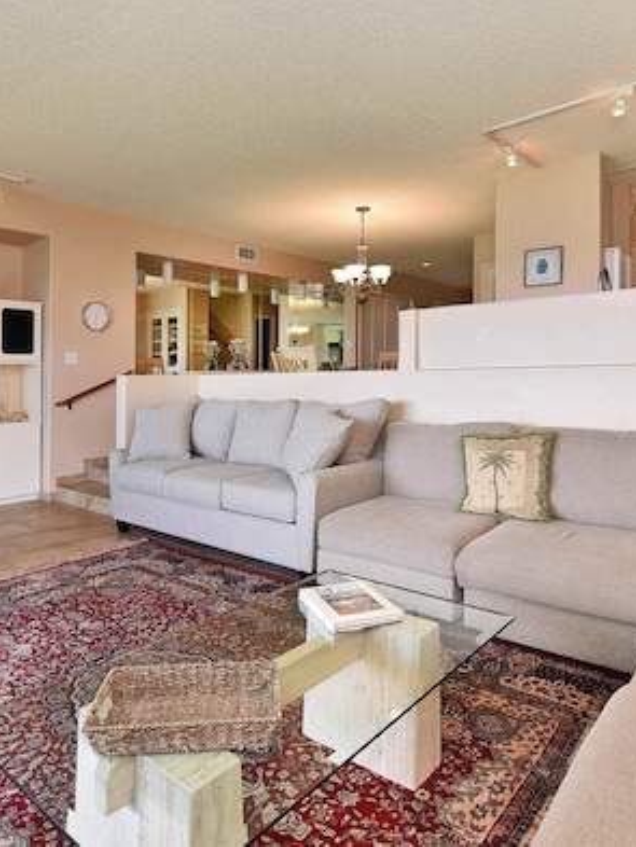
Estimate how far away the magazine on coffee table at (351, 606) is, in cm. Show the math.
Edges: (306, 617), (394, 603)
Real size ≈ 28.3 cm
Size in the image = √((394 - 306)² + (617 - 603)²) = 89 px
Focal length ≈ 600 px
Distance from the camera = focal length · real size / size in the image = 600 · 28.3 / 89 = 190.8 cm
